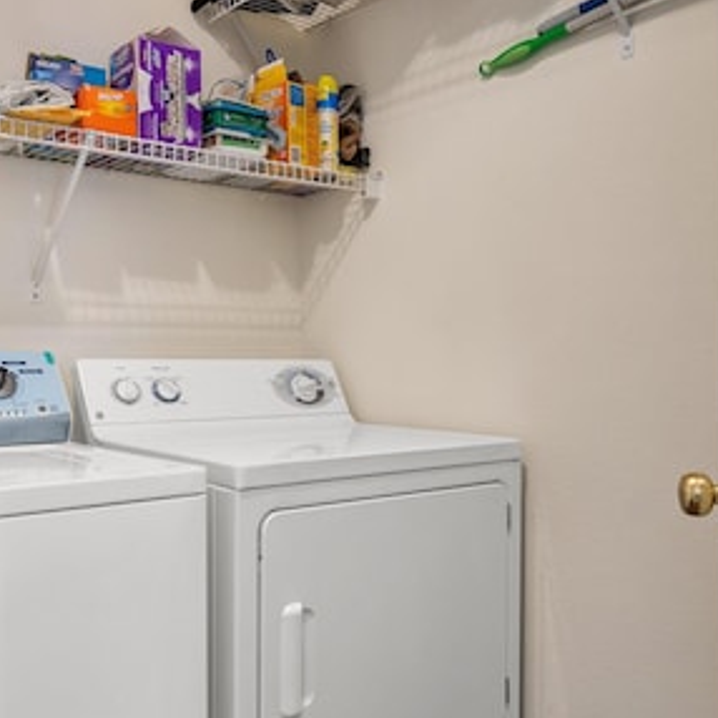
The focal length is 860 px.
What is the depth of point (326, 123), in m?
2.213
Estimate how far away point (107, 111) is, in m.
1.906
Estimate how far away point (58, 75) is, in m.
1.942
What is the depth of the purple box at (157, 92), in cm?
199.7
